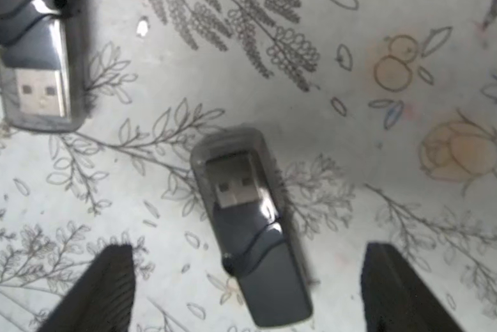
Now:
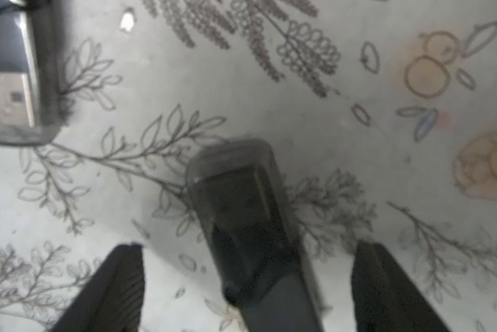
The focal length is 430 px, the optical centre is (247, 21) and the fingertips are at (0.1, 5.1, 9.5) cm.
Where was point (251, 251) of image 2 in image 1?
[246, 227]
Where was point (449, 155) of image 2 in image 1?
[415, 142]
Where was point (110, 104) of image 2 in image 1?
[127, 98]
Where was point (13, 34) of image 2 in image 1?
[49, 38]
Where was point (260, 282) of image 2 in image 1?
[253, 254]
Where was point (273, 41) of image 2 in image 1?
[263, 44]
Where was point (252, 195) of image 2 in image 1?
[247, 176]
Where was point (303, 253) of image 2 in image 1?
[293, 231]
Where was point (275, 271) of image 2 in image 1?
[265, 244]
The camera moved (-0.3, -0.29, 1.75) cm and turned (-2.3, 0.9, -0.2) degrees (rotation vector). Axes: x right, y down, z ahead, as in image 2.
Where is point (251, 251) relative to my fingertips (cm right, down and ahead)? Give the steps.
Match in image 1: (246, 227)
Lens distortion: small
Without the rotation = (246, 227) rotated by (2.3, -0.9, 0.2) degrees = (239, 206)
Parallax in y = 206 − 251 = -45 px
Pixels from centre = 206 − 21 = 185 px
Depth = (focal length × move down − pixels from centre × move ahead) ÷ parallax = (430 × (-0.29) − 185 × 1.75) ÷ (-45) = (-124.7 − 323.75) ÷ (-45) = -448.45 ÷ (-45) = 10.0 cm
Right of the camera ≈ 0.1 cm
Down from the camera ≈ 5.0 cm
From the fingertips = (right, down, depth) − fingertips = (0.1, 5.0, 10.0) − (0.1, 5.1, 9.5) = (0.0, -0.1, 0.5) cm
Would the fingertips close on that exact spot? yes
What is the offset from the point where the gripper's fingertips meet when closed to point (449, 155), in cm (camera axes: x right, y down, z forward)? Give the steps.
Match in image 1: (415, 142)
Lens distortion: small
Without the rotation = (415, 142) rotated by (2.3, -0.9, 0.2) degrees = (405, 123)
Parallax in x = 405 − 449 = -44 px
Pixels from centre = 405 − 247 = 158 px
Depth = (focal length × move right − pixels from centre × move ahead) ÷ parallax = (430 × (-0.3) − 158 × 1.75) ÷ (-44) = (-129 − 276.5) ÷ (-44) = -405.5 ÷ (-44) = 9.2 cm
Right of the camera ≈ 4.3 cm
Down from the camera ≈ 2.7 cm
From the fingertips = (right, down, depth) − fingertips = (4.3, 2.7, 9.2) − (0.1, 5.1, 9.5) = (4.2, -2.4, -0.3) cm
Would the fingertips close on that exact spot? no
